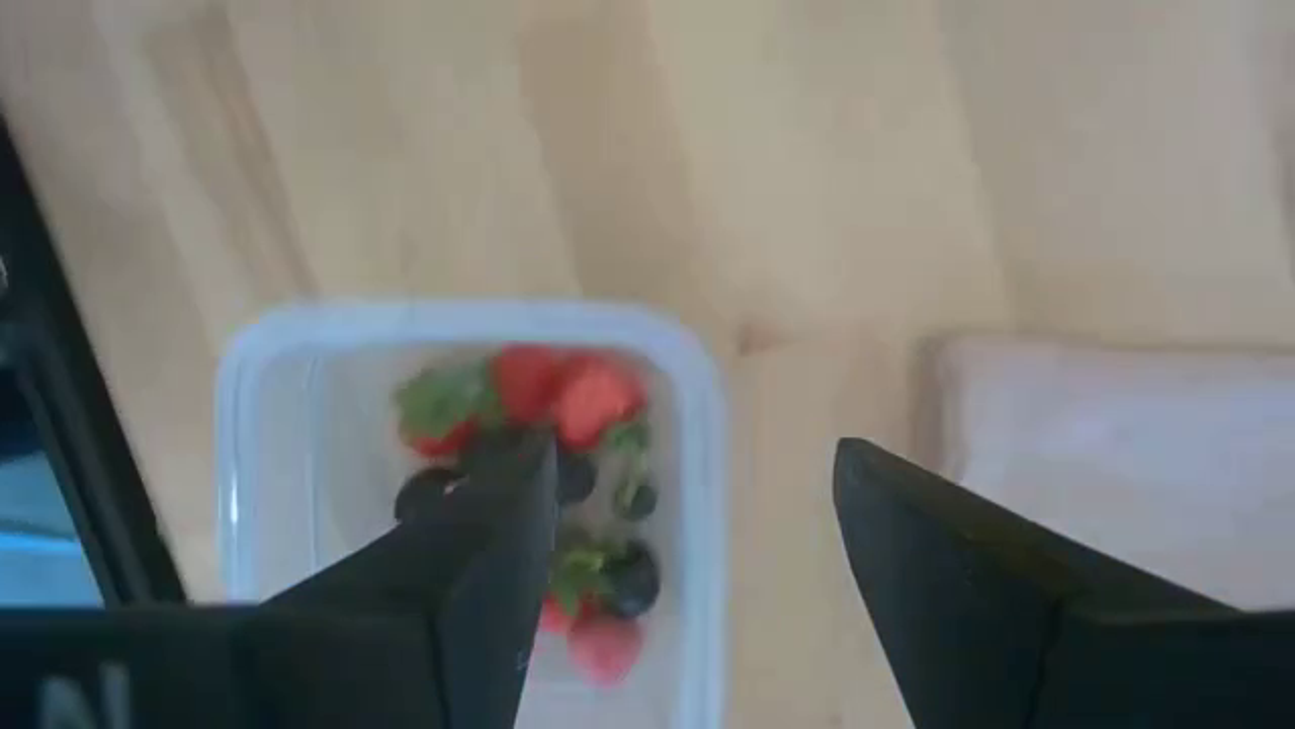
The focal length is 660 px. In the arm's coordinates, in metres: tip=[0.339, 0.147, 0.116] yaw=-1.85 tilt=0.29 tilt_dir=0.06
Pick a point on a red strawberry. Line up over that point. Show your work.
Red strawberry: at (599, 397)
Where the gripper would land: (712, 386)
Error right in the picture: about -0.036 m
Error up in the picture: about -0.001 m
Picture right, in the arm's axes = (cos(yaw), sin(yaw)) = (cos(-1.85), sin(-1.85)) = (-0.276, -0.961)
Picture up, in the arm's axes = (-sin(yaw), cos(yaw)) = (0.961, -0.276)
Move = error right * picture right + error up * picture up = -0.036 * (-0.276, -0.961) + (-0.001) * (0.961, -0.276) = (0.009, 0.035) m
Goal = tip + move = (0.339, 0.147) + (0.009, 0.035) = (0.348, 0.182) m
Distance to move = sqrt(0.009^2 + 0.035^2) = 0.036 m
Lined up to begin with (within 0.02 m)? 0.036 >= 0.02, so no
